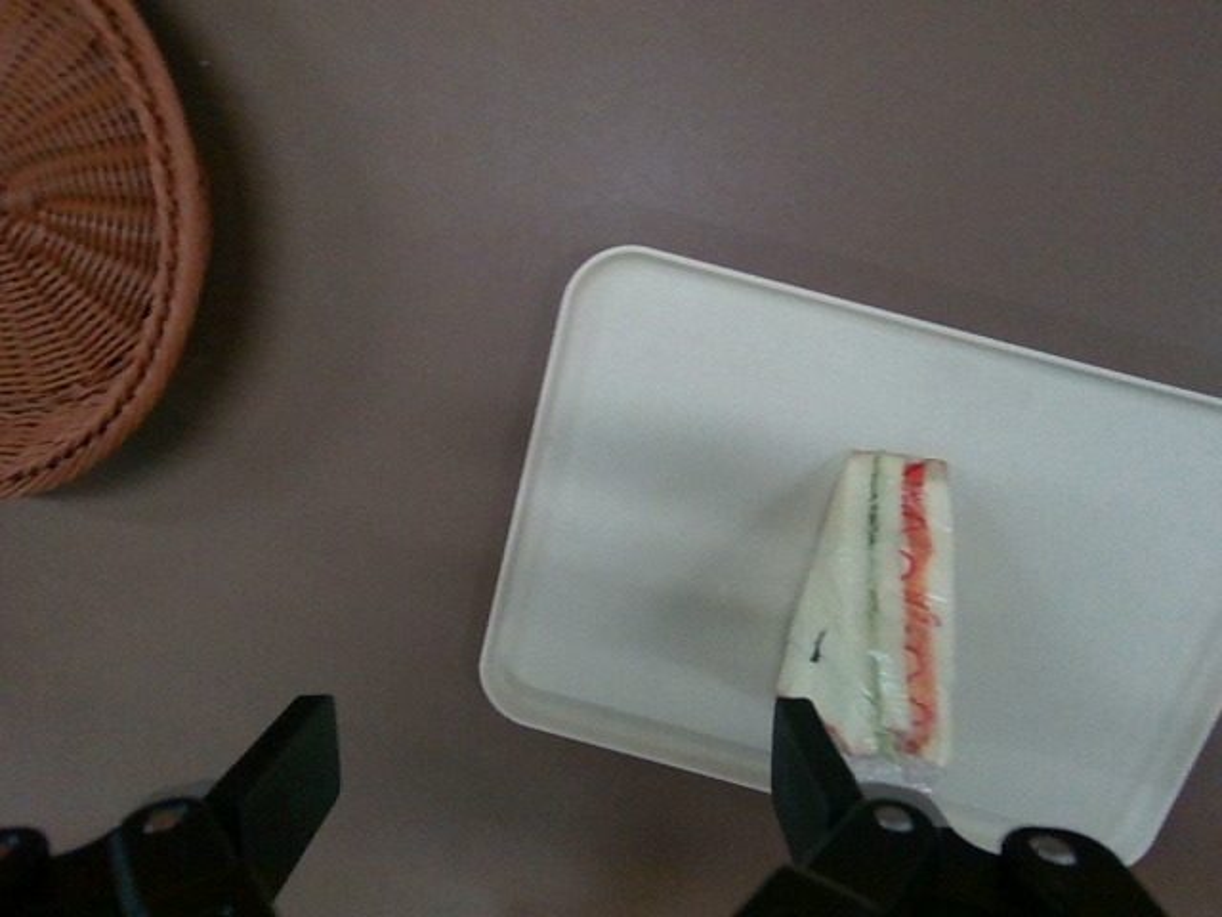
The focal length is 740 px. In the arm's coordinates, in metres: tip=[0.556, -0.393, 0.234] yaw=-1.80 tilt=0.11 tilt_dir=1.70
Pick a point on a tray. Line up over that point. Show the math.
Tray: pixel (711, 392)
Where the gripper would land: (633, 480)
Gap right in the image ≈ 0.040 m
Gap up in the image ≈ 0.045 m
Image right, in the arm's axes = (cos(yaw), sin(yaw)) = (cos(-1.80), sin(-1.80)) = (-0.227, -0.974)
Image up, in the arm's axes = (-sin(yaw), cos(yaw)) = (0.974, -0.227)
Move = gap right * image right + gap up * image up = 0.040 * (-0.227, -0.974) + 0.045 * (0.974, -0.227) = (0.035, -0.049) m
Goal = tip + move = (0.556, -0.393) + (0.035, -0.049) = (0.591, -0.442) m
Distance to move = sqrt(0.035^2 + (-0.049)^2) = 0.060 m
Lined up to begin with (within 0.02 m)? 0.060 >= 0.02, so no
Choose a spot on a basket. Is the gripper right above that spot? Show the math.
Basket: pixel (104, 205)
Where the gripper would land: (633, 480)
Gap right in the image ≈ -0.261 m
Gap up in the image ≈ 0.141 m
Image right, in the arm's axes = (cos(yaw), sin(yaw)) = (cos(-1.80), sin(-1.80)) = (-0.227, -0.974)
Image up, in the arm's axes = (-sin(yaw), cos(yaw)) = (0.974, -0.227)
Move = gap right * image right + gap up * image up = -0.261 * (-0.227, -0.974) + 0.141 * (0.974, -0.227) = (0.197, 0.222) m
Goal = tip + move = (0.556, -0.393) + (0.197, 0.222) = (0.753, -0.171) m
Distance to move = sqrt(0.197^2 + 0.222^2) = 0.297 m
Lined up (within 0.02 m)? 0.297 >= 0.02, so no
